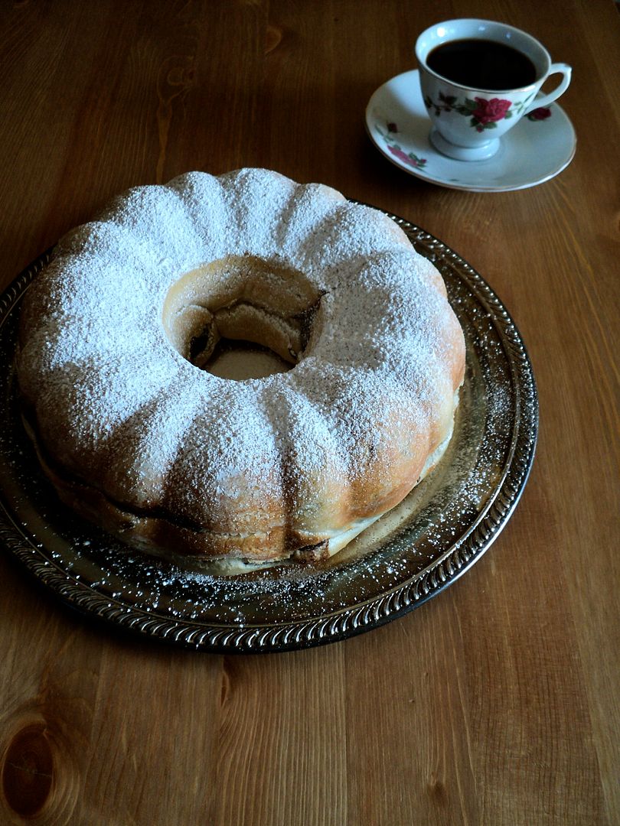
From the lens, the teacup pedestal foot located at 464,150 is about 0.731 metres away.
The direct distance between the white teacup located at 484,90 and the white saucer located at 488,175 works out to 0.065 metres.
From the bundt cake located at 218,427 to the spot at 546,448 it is 0.212 metres.
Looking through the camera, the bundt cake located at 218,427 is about 0.533 metres away.
